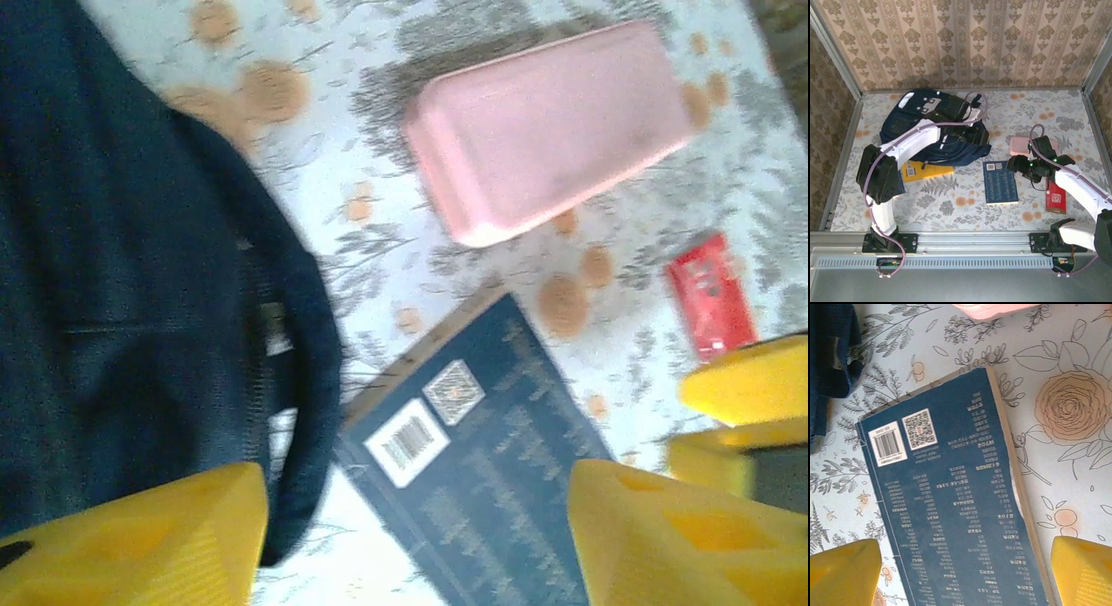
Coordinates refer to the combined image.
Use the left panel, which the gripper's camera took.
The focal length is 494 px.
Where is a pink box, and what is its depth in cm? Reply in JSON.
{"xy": [543, 126], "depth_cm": 26.8}
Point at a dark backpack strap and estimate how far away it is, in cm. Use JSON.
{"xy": [303, 379], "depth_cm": 16.6}
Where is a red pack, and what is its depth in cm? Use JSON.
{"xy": [713, 297], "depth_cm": 36.3}
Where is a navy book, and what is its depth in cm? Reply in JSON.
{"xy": [505, 493], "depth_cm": 26.0}
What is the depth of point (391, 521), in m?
0.233
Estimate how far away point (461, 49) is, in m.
0.287
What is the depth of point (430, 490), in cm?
24.1
